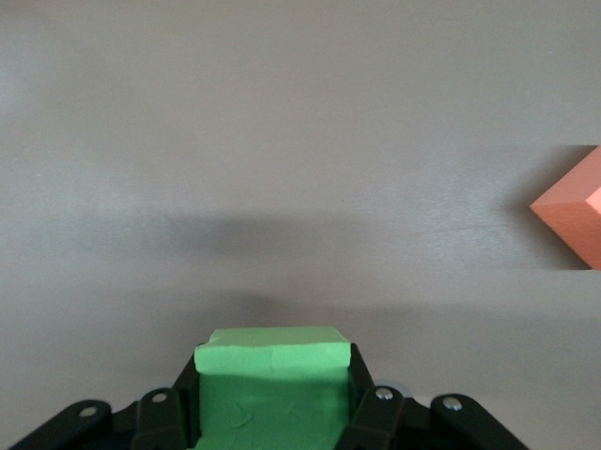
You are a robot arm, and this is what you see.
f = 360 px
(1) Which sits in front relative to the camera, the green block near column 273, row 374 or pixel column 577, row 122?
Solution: The green block near column 273, row 374.
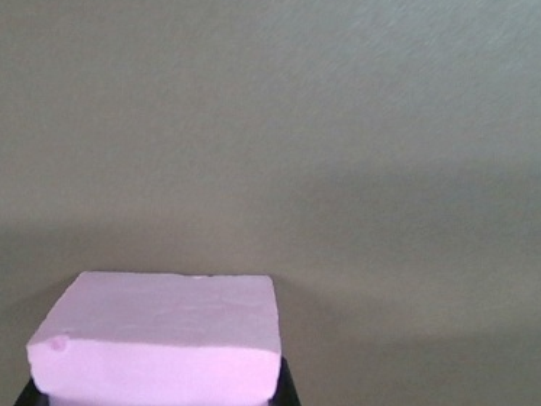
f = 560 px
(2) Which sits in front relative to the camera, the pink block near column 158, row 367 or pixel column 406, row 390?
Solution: The pink block near column 158, row 367.
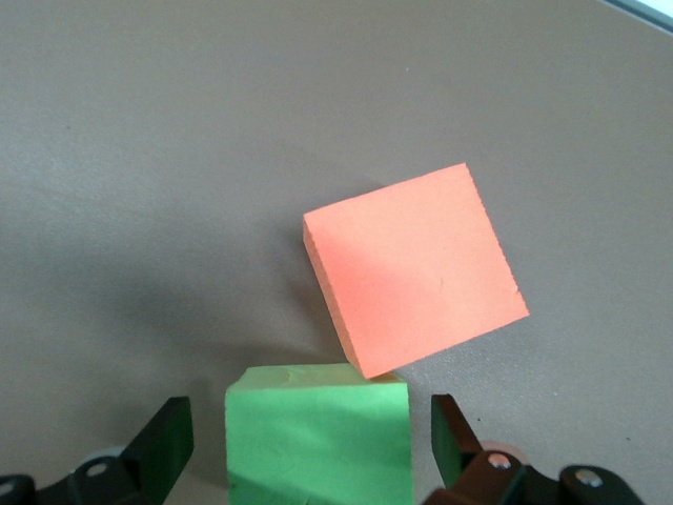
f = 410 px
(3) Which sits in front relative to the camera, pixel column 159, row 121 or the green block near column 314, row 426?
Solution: The green block near column 314, row 426.
